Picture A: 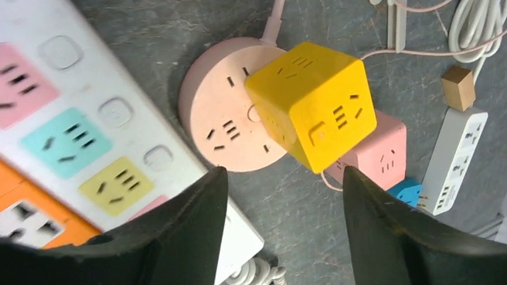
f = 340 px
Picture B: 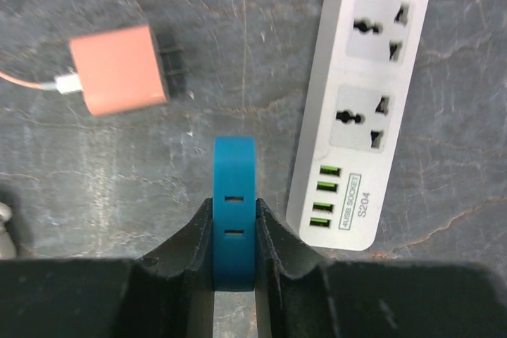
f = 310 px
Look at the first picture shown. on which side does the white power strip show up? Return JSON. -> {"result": "right"}
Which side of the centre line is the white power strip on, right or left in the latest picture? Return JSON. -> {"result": "right"}
